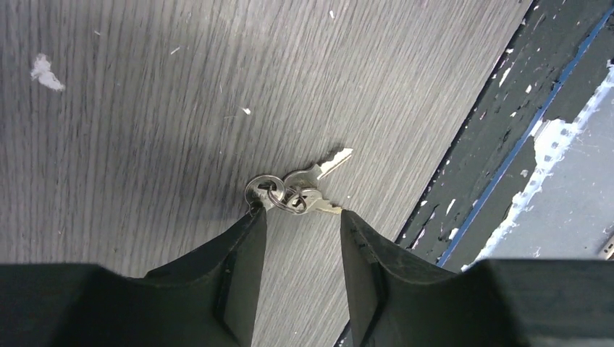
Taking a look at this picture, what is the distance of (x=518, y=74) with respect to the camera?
182 mm

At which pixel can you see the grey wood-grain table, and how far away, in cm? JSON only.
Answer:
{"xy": [145, 87], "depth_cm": 10.6}

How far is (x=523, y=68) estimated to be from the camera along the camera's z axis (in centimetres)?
18.1

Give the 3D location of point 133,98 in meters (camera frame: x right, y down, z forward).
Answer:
(-0.059, -0.026, 0.106)

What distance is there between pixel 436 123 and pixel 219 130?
11.9cm

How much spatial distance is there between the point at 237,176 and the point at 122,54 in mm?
62

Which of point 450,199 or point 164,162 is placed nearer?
point 164,162

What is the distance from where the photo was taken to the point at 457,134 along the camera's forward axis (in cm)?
18.8

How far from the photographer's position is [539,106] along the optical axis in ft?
0.673

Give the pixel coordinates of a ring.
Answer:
(289,195)

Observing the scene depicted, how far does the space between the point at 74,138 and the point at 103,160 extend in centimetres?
1.1

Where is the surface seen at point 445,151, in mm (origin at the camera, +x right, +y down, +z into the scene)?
(85, -14, 190)

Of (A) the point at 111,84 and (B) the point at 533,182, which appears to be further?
(B) the point at 533,182

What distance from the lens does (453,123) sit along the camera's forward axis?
0.180 meters

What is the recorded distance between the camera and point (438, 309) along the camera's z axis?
45 millimetres

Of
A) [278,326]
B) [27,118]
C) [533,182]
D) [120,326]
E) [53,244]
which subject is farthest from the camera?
[533,182]

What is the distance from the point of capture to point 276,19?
11.3 cm

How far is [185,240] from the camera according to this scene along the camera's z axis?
5.67 inches

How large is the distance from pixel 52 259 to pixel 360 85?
0.146 metres
